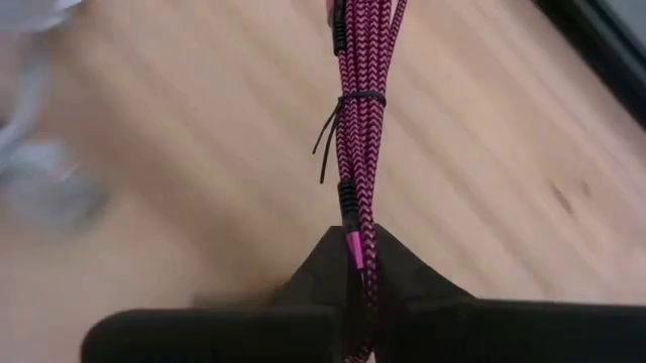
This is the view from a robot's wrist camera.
(1) Depth estimate for the spot at <191, 14>, please. [inches]
Solution: 7.6in
(2) Depth to the spot at <182, 130>, please. [inches]
Solution: 7.4in
(3) From the spot at <312, 157>, how far is the spot at <424, 191>, in inches?
Solution: 2.9in
